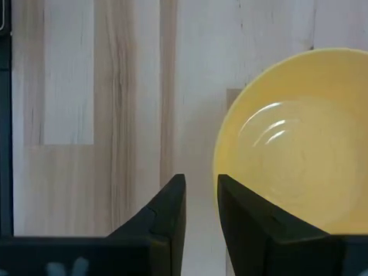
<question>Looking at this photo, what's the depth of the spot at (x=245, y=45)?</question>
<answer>Roughly 16.5 cm.</answer>
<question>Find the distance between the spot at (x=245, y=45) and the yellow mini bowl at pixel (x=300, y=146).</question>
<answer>Roughly 7.5 cm.</answer>
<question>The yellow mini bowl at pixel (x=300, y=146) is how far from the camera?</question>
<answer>Roughly 16.4 cm.</answer>
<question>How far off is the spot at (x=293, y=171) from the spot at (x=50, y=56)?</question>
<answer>Roughly 17.5 cm.</answer>
